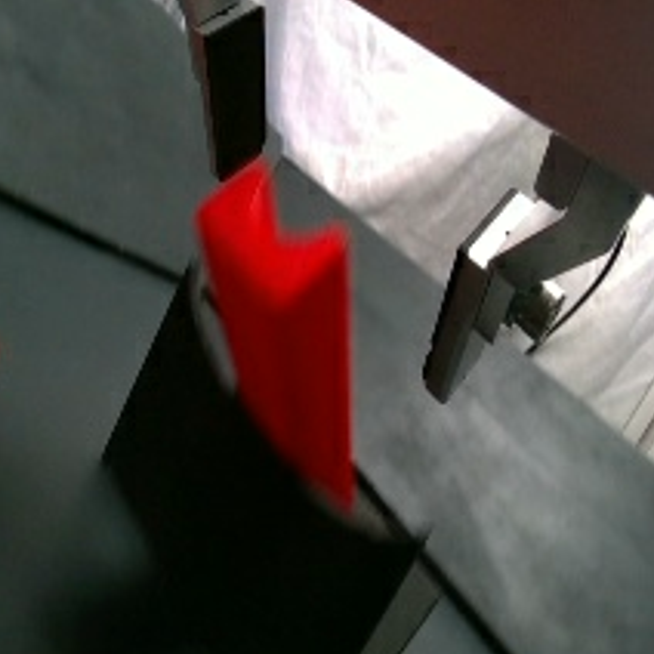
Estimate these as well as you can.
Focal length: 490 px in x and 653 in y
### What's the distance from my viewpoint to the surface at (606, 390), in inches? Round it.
Close to 21 in.

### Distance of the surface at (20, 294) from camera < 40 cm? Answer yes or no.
Yes

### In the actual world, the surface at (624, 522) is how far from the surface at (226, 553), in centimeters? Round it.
About 34 cm apart.

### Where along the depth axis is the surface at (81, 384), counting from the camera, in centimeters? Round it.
Around 23 cm.

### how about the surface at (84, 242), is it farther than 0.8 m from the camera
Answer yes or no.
No

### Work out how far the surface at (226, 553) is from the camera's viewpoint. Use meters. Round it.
I'd estimate 0.16 m.

